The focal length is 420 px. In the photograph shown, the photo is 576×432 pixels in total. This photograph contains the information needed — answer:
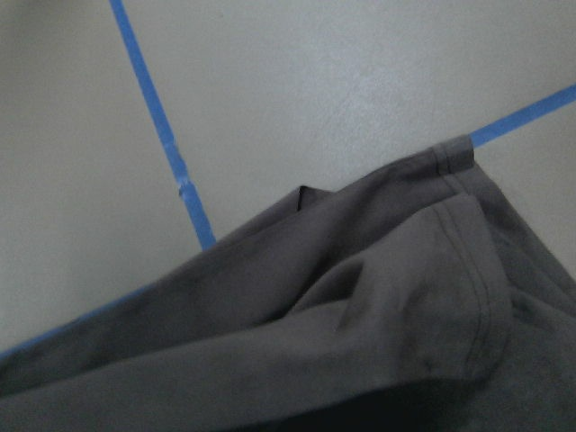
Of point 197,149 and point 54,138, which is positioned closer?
point 197,149

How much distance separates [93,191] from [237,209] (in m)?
0.103

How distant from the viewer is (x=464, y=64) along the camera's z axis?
0.269m

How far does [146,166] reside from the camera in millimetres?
281

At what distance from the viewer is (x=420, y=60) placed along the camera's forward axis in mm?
276

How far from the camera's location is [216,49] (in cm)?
31.2

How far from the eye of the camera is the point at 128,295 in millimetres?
248

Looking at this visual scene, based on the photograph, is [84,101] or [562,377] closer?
[562,377]

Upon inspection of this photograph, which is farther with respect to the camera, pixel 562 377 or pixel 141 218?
pixel 141 218

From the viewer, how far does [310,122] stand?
10.70 inches

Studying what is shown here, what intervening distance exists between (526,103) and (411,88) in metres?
0.068

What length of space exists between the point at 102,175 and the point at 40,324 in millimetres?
101

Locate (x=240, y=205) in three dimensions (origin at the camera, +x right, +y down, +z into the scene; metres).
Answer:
(-0.030, -0.006, 0.257)

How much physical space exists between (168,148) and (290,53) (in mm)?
109

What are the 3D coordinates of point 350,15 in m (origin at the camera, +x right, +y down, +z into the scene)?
(0.045, -0.144, 0.302)

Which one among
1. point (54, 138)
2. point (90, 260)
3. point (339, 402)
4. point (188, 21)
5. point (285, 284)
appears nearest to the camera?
point (339, 402)

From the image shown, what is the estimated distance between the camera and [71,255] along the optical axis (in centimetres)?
26.4

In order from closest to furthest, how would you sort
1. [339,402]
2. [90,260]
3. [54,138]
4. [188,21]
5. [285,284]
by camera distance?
[339,402] < [285,284] < [90,260] < [54,138] < [188,21]

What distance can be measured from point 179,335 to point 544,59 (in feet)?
0.912

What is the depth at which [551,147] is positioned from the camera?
23.8 centimetres

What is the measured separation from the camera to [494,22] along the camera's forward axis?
10.94 inches

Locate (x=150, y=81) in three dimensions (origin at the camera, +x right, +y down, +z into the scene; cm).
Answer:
(-10.3, -10.0, 31.1)

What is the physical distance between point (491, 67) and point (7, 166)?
1.122ft
